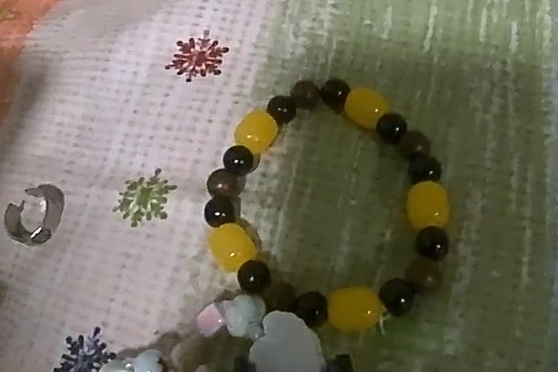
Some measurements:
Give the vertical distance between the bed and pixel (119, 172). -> Its height is 0 millimeters.
